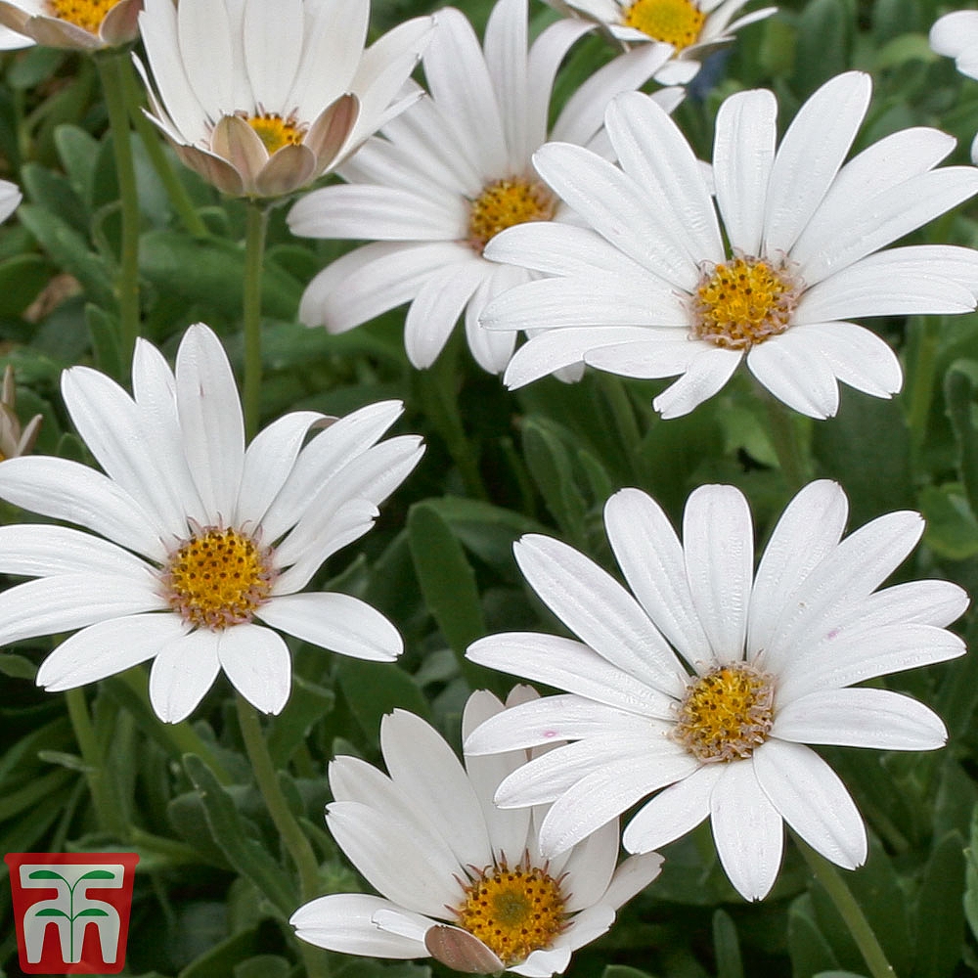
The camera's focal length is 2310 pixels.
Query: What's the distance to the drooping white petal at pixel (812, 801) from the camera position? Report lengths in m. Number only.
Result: 0.255
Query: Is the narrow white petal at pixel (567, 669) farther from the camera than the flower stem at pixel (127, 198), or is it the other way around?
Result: flower stem
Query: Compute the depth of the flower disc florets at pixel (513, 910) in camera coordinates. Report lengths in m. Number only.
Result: 0.282
